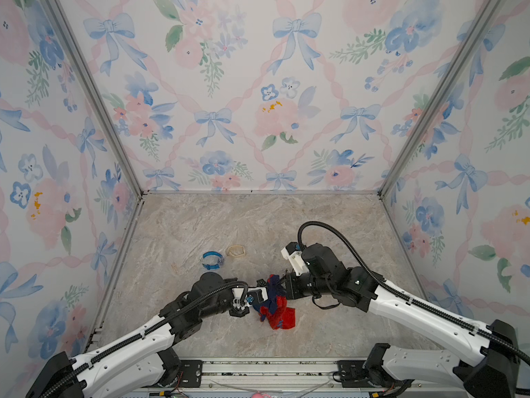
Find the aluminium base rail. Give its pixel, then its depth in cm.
(224, 375), 76.7 cm
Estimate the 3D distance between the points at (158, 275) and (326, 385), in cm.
66.6
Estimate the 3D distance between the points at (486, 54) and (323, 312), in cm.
91.6
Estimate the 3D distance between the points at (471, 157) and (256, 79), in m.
0.732
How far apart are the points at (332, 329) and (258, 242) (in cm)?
42.0
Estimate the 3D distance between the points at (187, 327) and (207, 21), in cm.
84.7
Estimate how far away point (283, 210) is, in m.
1.178
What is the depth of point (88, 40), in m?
0.778
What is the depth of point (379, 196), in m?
1.259
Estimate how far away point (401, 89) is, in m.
0.904
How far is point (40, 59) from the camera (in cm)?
67.5
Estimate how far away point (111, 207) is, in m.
1.042
